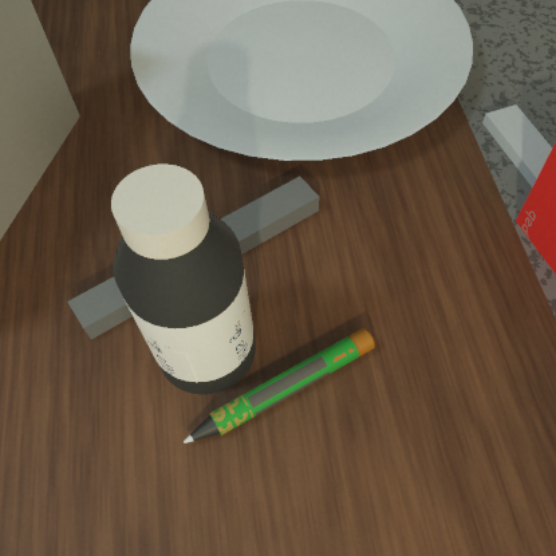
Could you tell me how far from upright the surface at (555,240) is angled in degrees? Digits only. 0
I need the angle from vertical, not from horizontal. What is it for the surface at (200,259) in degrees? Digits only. 27
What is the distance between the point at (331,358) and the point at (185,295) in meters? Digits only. 0.09
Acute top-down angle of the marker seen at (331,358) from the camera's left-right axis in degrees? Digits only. 30
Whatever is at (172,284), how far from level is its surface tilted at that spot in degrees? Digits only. 63
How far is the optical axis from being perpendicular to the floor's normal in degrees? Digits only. 56
